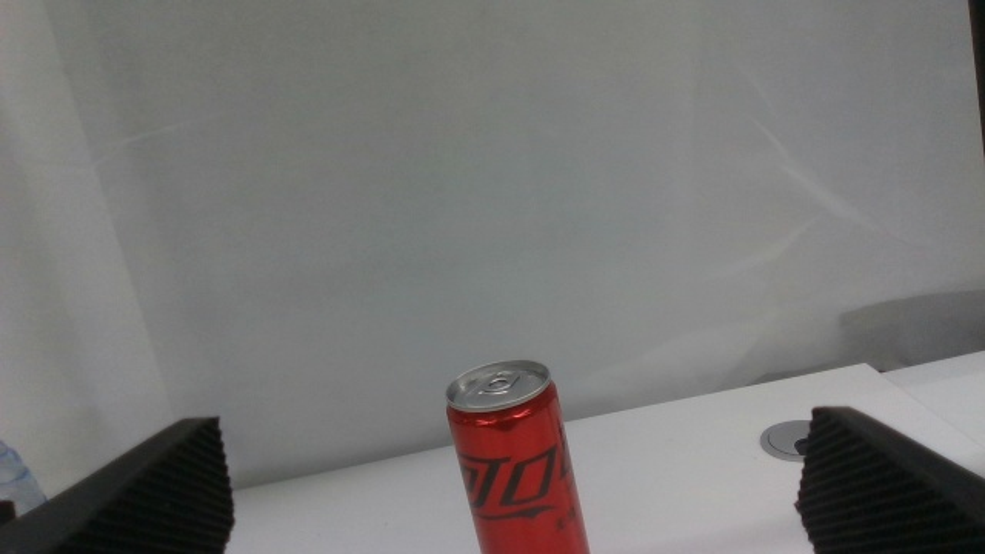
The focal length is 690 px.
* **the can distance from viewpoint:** 305mm
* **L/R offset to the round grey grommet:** 208mm to the right
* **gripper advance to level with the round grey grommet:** 332mm
